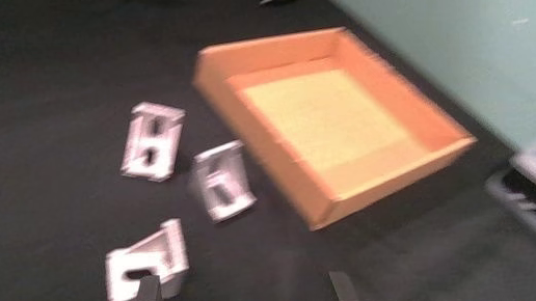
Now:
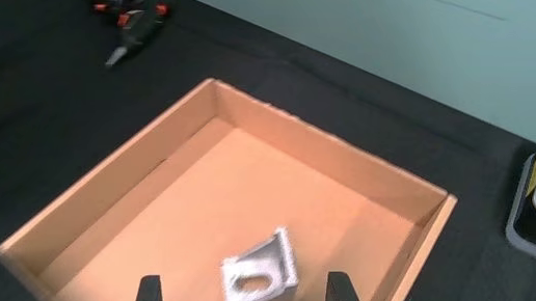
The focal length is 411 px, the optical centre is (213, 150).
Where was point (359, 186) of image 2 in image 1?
[407, 125]
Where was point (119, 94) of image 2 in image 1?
[264, 22]
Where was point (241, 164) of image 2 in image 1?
[335, 88]
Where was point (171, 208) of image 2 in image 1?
[288, 89]
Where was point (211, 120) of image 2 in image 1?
[322, 59]
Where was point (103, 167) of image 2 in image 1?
[265, 42]
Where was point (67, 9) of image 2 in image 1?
out of view
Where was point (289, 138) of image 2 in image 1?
[373, 83]
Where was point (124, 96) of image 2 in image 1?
[267, 24]
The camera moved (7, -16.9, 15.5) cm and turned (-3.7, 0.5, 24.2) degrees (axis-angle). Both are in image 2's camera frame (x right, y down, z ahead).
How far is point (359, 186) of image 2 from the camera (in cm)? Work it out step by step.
In image 1: (407, 125)
Lens distortion: small
With the camera's turn undone = (407, 125) rotated by (3.7, -0.5, -24.2) degrees = (372, 22)
Shift in y = 22 − 186 = -164 px
Pixels from centre = 22 − 150 = -128 px
Depth = (focal length × move down − pixels from centre × move ahead) / shift = (411 × (-16.9) − (-128) × 15.5) / (-164) = (-6945.9 − (-1984)) / (-164) = -4961.9 / (-164) = 30.3 cm
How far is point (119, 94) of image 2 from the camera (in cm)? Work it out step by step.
In image 1: (264, 22)
Lens distortion: small
With the camera's turn undone = (264, 22) rotated by (3.7, -0.5, -24.2) degrees = (198, -16)
Shift in y = -16 − 94 = -110 px
Pixels from centre = -16 − 150 = -166 px
Depth = (focal length × move down − pixels from centre × move ahead) / shift = (411 × (-16.9) − (-166) × 15.5) / (-110) = (-6945.9 − (-2573)) / (-110) = -4372.9 / (-110) = 39.8 cm
